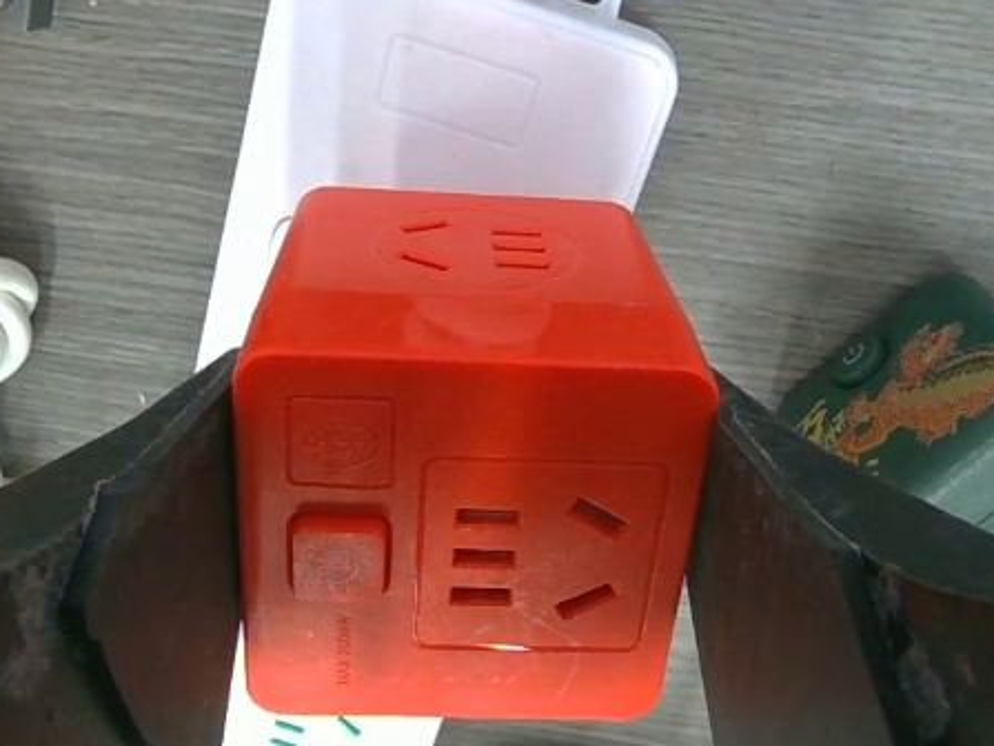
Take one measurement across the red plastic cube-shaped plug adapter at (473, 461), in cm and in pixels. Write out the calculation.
Real size ≈ 7.6 cm
Edge pixels: (468, 715), (480, 195)
Apparent size = √((480 - 468)² + (715 - 195)²) = 520 px
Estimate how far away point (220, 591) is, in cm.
11.6
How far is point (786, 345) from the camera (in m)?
0.224
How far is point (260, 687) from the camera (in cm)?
12.8
